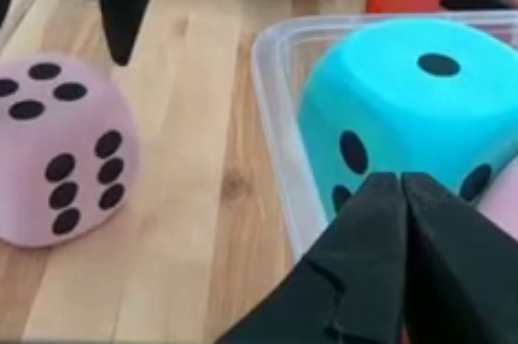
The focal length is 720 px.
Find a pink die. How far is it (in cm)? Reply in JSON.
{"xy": [45, 162], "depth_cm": 35.6}
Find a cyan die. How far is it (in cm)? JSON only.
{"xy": [426, 100], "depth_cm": 26.1}
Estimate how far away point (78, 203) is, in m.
0.38
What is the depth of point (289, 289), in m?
0.07
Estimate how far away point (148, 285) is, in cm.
38.0
